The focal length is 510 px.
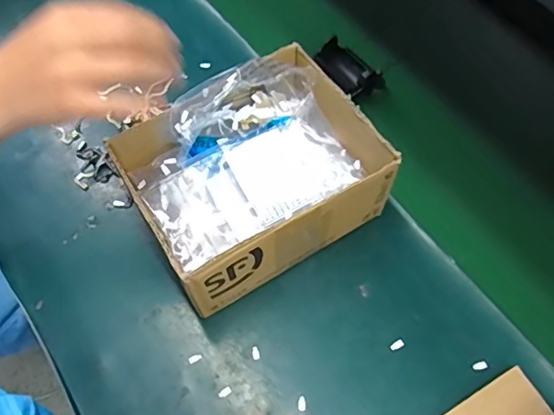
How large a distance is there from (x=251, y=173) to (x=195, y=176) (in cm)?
4.8

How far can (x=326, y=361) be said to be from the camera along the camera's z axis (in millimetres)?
433

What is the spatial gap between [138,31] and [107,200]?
0.231m

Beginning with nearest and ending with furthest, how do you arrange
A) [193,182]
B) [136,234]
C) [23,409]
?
[23,409] < [193,182] < [136,234]

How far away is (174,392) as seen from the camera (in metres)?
0.422

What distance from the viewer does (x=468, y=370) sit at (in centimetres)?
43.3

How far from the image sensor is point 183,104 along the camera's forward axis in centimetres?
43.2

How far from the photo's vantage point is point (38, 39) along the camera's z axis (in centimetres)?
31.2

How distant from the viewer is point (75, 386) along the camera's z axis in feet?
1.384

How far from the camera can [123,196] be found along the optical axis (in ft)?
1.667

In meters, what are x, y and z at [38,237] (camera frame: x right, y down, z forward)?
(-0.229, 0.029, 0.481)

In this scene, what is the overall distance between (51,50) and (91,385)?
10.67 inches

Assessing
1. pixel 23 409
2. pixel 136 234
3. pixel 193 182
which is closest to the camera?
pixel 23 409

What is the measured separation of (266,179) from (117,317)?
181mm

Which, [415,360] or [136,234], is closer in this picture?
[415,360]

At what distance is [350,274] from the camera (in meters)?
0.472

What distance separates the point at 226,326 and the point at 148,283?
8.2 cm

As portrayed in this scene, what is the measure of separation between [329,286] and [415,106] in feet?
0.830

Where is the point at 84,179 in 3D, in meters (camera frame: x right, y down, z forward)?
(-0.195, -0.028, 0.513)

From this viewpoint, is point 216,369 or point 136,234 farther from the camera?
point 136,234

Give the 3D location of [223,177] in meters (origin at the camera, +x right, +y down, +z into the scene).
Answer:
(-0.045, -0.025, 0.427)

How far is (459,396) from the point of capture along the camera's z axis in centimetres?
42.4

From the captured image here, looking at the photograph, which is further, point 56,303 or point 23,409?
point 56,303
